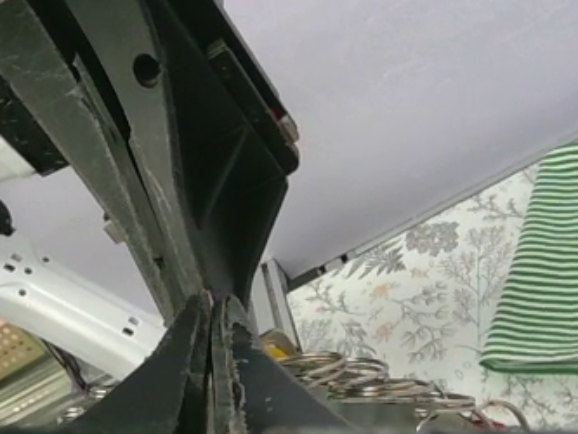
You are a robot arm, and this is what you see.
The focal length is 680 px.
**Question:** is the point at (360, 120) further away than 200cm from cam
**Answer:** no

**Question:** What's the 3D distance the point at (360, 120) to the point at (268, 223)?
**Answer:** Estimated: 58.6cm.

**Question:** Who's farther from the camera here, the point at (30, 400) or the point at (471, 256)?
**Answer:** My answer is the point at (30, 400).

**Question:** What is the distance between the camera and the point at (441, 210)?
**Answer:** I'd say 78.4cm.

